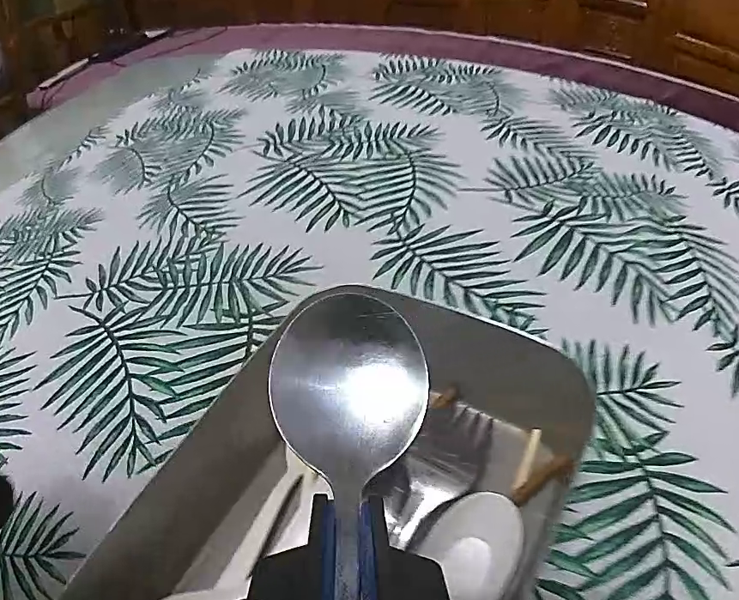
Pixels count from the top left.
Query: Find the depth of the point at (232, 547). I need it in mm. Roughly is fine. Return JSON.
Result: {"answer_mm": 190}
Query: How far from the camera would you say the point at (236, 167) is? I need it in mm. Roughly is fine. Return JSON.
Result: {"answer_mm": 427}
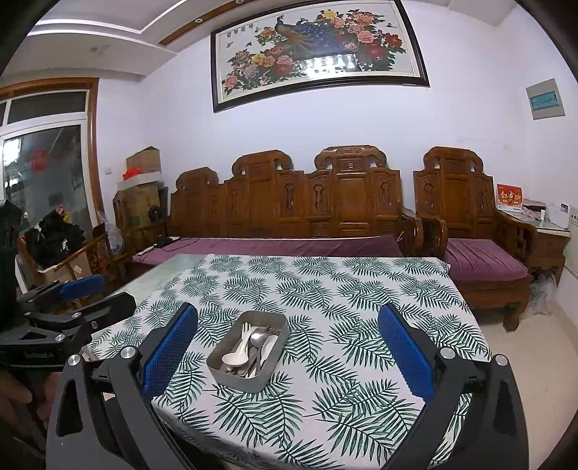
Query: Find the depth of the point at (337, 225). I need it in mm. Roughly is fine. Return JSON.
Result: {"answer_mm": 1551}
Query: How far from the camera would you say the point at (254, 248) is? I need it in mm. Roughly is fine. Return JSON.
Result: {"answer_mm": 1518}
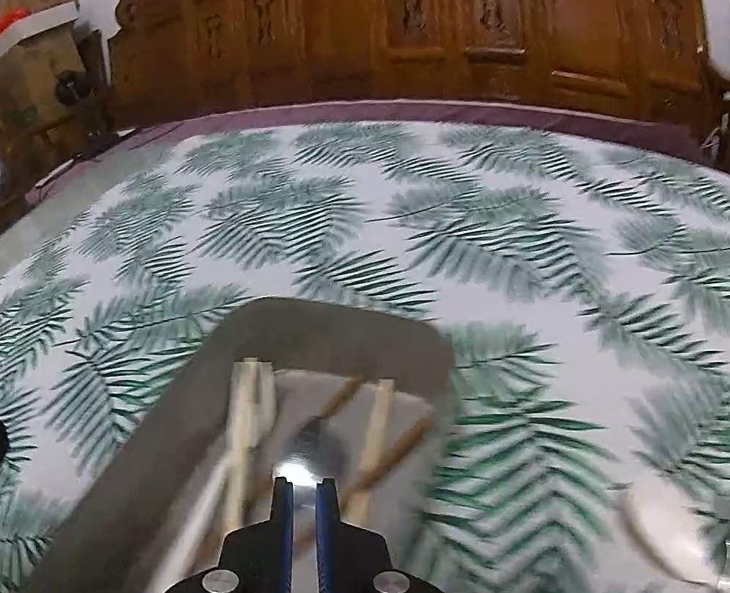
Query: Find the depth of the point at (679, 260). I need it in mm. Roughly is fine. Return JSON.
Result: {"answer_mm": 317}
Query: How far from the camera would you say the point at (245, 592) is? I need it in mm. Roughly is fine. Return JSON.
Result: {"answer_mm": 68}
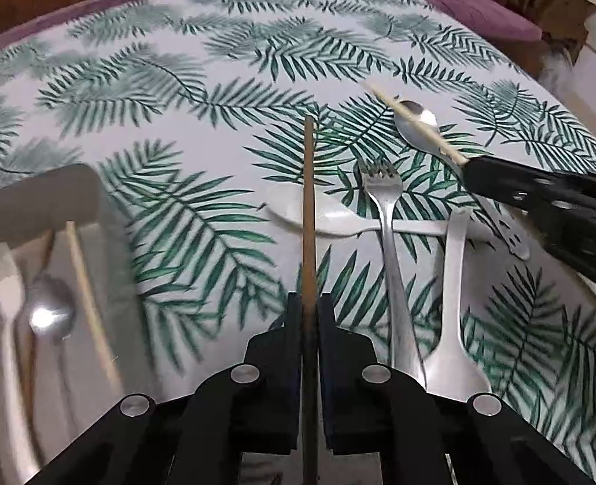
Query: Find the depth of the point at (33, 60). I need it in mm. Roughly is fine. Return JSON.
Result: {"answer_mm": 357}
Query: How far from the camera would you say the point at (45, 412) is? I need it in mm. Roughly is fine. Return JSON.
Result: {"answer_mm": 145}
